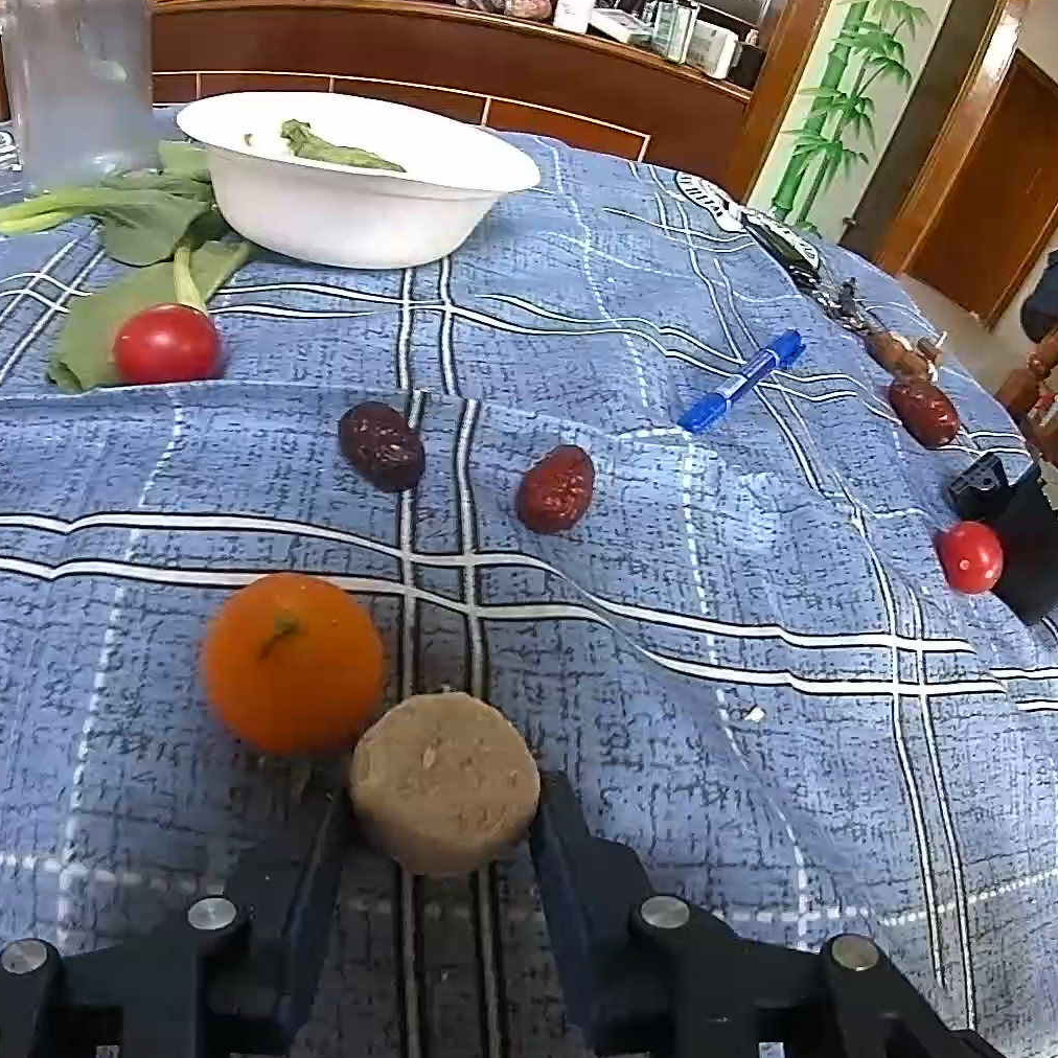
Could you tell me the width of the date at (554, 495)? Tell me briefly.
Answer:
The date at (554, 495): about 0.019 m.
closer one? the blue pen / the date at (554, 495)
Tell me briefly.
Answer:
the date
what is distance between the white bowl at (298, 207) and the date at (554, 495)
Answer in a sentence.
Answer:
It's about 0.143 m.
